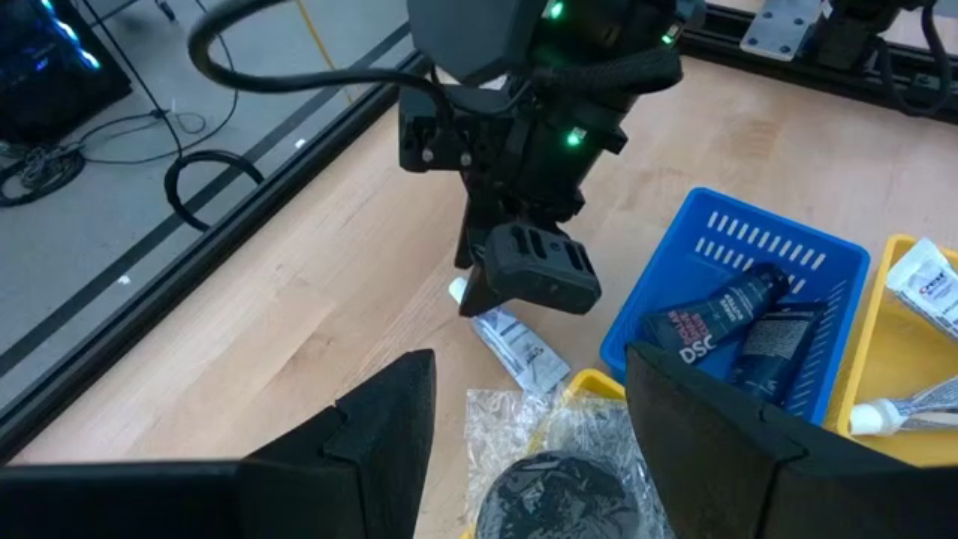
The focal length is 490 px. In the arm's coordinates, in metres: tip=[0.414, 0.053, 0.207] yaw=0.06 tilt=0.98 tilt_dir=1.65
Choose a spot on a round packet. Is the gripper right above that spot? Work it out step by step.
Round packet: at (547, 487)
Spot straight below the gripper: (514, 492)
Gap right in the image ≈ 0.015 m
Gap up in the image ≈ 0.002 m
Image right, in the arm's axes = (cos(yaw), sin(yaw)) = (cos(0.06), sin(0.06)) = (0.998, 0.060)
Image up, in the arm's axes = (-sin(yaw), cos(yaw)) = (-0.060, 0.998)
Move = gap right × image right + gap up × image up = 0.015 × (0.998, 0.060) + 0.002 × (-0.060, 0.998) = (0.015, 0.003) m
Target = tip + move = (0.414, 0.053) + (0.015, 0.003) = (0.429, 0.056) m
Distance to move = √(0.015² + 0.003²) = 0.015 m
Lined up (within 0.02 m)? 0.015 < 0.02, so yes
